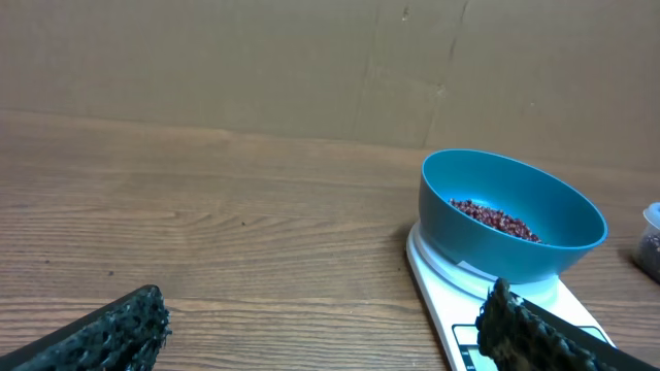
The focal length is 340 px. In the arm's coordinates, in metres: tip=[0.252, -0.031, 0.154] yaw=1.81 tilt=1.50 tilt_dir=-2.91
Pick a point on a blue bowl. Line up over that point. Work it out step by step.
Blue bowl: pixel (466, 174)
Going straight down, the gripper lands: below the image
Gap right in the image ≈ 0.174 m
Gap up in the image ≈ 0.284 m
Image right, in the arm's axes = (cos(yaw), sin(yaw)) = (cos(1.81), sin(1.81)) = (-0.237, 0.972)
Image up, in the arm's axes = (-sin(yaw), cos(yaw)) = (-0.972, -0.237)
Move = gap right × image right + gap up × image up = 0.174 × (-0.237, 0.972) + 0.284 × (-0.972, -0.237) = (-0.317, 0.102) m
Goal = tip + move = (0.252, -0.031) + (-0.317, 0.102) = (-0.065, 0.071) m
Length of the move = √((-0.317)² + 0.102²) = 0.333 m
Lined up before moving (within 0.02 m)? 0.333 ≥ 0.02, so no
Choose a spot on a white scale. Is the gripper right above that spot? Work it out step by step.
White scale: pixel (455, 284)
Going straight down, the gripper lands: below the image
Gap right in the image ≈ 0.136 m
Gap up in the image ≈ 0.153 m
Image right, in the arm's axes = (cos(yaw), sin(yaw)) = (cos(1.81), sin(1.81)) = (-0.237, 0.972)
Image up, in the arm's axes = (-sin(yaw), cos(yaw)) = (-0.972, -0.237)
Move = gap right × image right + gap up × image up = 0.136 × (-0.237, 0.972) + 0.153 × (-0.972, -0.237) = (-0.181, 0.096) m
Goal = tip + move = (0.252, -0.031) + (-0.181, 0.096) = (0.071, 0.065) m
Length of the move = √((-0.181)² + 0.096²) = 0.205 m
Lined up (within 0.02 m)? 0.205 ≥ 0.02, so no
